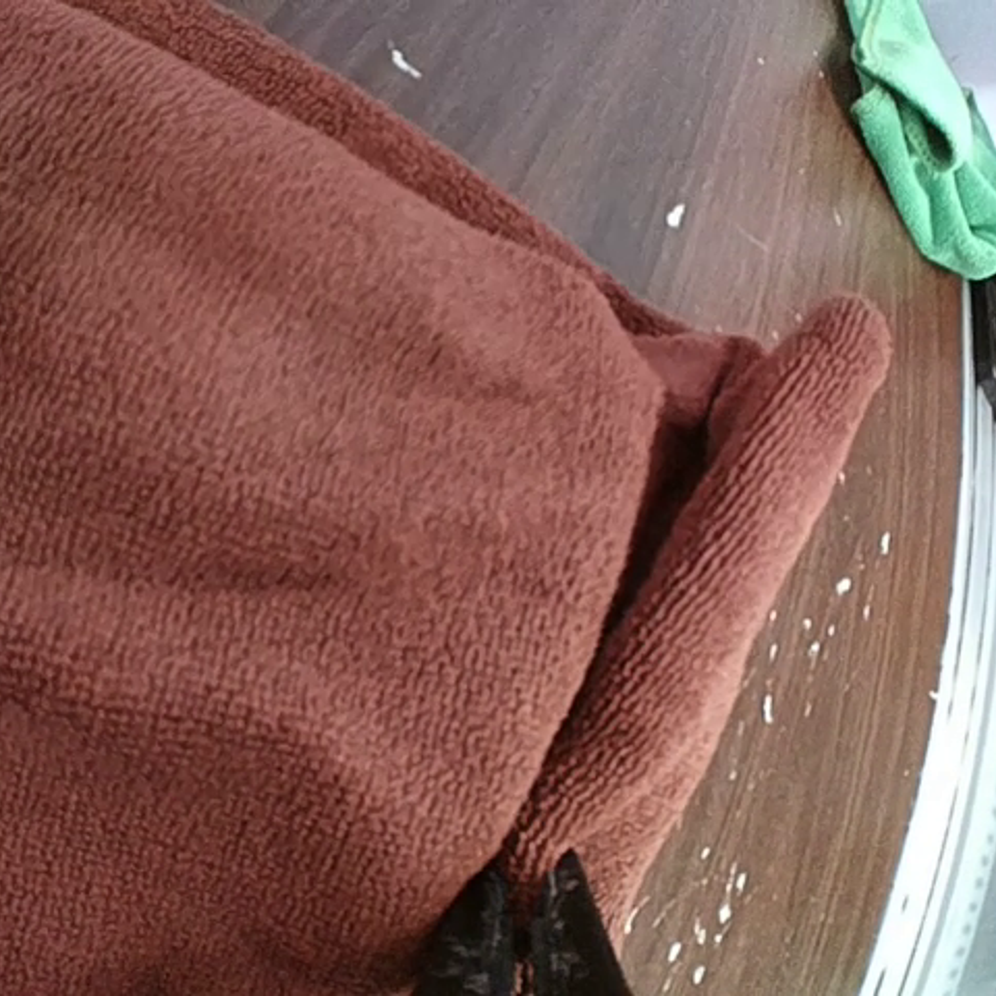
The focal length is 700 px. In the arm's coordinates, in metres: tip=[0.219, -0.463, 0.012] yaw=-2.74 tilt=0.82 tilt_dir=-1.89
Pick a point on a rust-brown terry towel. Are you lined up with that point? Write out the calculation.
Rust-brown terry towel: at (310, 555)
Spot straight below the gripper: (490, 865)
Error right in the image ≈ -0.036 m
Error up in the image ≈ 0.045 m
Image right, in the arm's axes = (cos(yaw), sin(yaw)) = (cos(-2.74), sin(-2.74)) = (-0.920, -0.391)
Image up, in the arm's axes = (-sin(yaw), cos(yaw)) = (0.391, -0.920)
Move = error right × image right + error up × image up = -0.036 × (-0.920, -0.391) + 0.045 × (0.391, -0.920) = (0.051, -0.027) m
Goal = tip + move = (0.219, -0.463) + (0.051, -0.027) = (0.270, -0.490) m
Length of the move = √(0.051² + (-0.027)²) = 0.058 m
Lined up (within 0.02 m)? 0.058 ≥ 0.02, so no
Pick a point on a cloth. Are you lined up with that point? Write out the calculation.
Cloth: at (959, 196)
Spot straight below the gripper: (490, 865)
Error right in the image ≈ 0.224 m
Error up in the image ≈ 0.217 m
Image right, in the arm's axes = (cos(yaw), sin(yaw)) = (cos(-2.74), sin(-2.74)) = (-0.920, -0.391)
Image up, in the arm's axes = (-sin(yaw), cos(yaw)) = (0.391, -0.920)
Move = error right × image right + error up × image up = 0.224 × (-0.920, -0.391) + 0.217 × (0.391, -0.920) = (-0.121, -0.287) m
Goal = tip + move = (0.219, -0.463) + (-0.121, -0.287) = (0.098, -0.750) m
Length of the move = √((-0.121)² + (-0.287)²) = 0.311 m
Lined up (within 0.02 m)? 0.311 ≥ 0.02, so no
